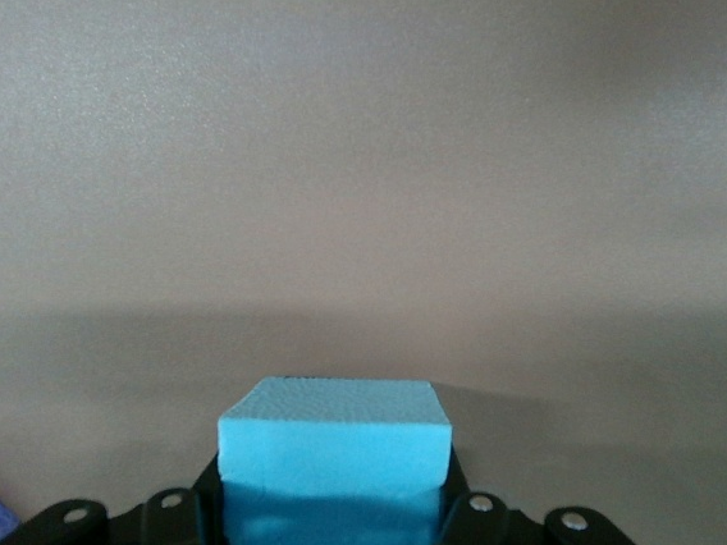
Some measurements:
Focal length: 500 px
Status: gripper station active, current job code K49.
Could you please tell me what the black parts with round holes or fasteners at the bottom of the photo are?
Gripper fingers
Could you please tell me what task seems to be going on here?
A robot gripper seems to be holding or picking up a block.
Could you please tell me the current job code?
K49
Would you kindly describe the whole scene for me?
A light blue block sits at the bottom of the view between the black fingers of a gripper. Behind it is a plain, greyish-beige surface with soft shadows. A small bit of something bluish-purple shows at the lower left edge.
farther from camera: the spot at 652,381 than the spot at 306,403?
yes
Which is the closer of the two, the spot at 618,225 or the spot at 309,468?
the spot at 309,468
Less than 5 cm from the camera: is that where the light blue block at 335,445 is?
no
